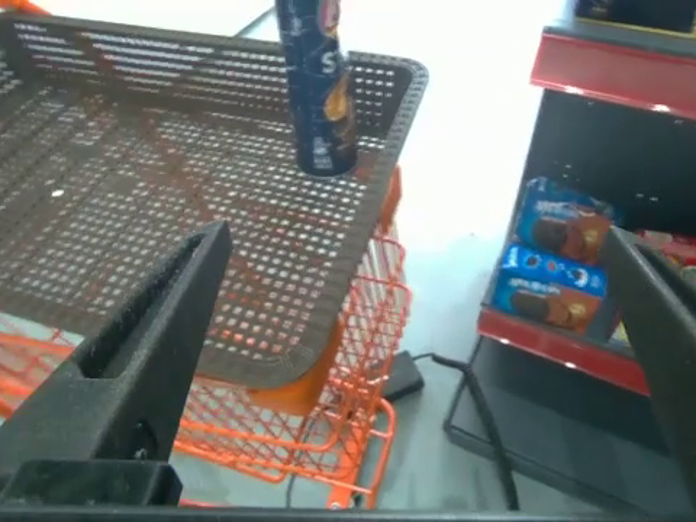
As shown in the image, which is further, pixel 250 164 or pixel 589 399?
pixel 589 399

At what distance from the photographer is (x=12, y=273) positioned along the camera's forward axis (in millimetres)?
426

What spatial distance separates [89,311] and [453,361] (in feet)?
2.603

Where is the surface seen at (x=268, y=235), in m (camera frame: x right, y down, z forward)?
(-0.069, -0.022, 0.432)

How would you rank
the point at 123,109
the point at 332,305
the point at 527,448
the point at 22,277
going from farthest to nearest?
the point at 527,448
the point at 123,109
the point at 22,277
the point at 332,305

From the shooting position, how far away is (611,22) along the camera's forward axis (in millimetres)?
382

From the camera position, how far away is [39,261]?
0.432 metres

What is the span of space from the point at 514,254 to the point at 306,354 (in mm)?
429

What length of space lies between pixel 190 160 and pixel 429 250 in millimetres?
878

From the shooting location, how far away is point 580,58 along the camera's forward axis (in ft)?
1.283

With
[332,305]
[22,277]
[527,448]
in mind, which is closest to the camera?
[332,305]

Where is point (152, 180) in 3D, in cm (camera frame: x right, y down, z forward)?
(-19.0, -7.8, 48.8)

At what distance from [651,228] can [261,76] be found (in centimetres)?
54.2

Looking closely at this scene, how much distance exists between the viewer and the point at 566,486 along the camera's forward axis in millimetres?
862

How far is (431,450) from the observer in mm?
964

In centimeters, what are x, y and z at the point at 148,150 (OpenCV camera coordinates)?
(-20.5, -11.4, 51.8)

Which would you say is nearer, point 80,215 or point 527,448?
point 80,215

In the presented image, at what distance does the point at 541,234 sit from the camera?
2.239 ft

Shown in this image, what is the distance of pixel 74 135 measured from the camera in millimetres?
538

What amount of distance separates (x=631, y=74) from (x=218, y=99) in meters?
0.402

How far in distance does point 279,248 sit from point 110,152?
9.07 inches

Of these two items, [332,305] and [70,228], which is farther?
[70,228]

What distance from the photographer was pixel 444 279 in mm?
1229
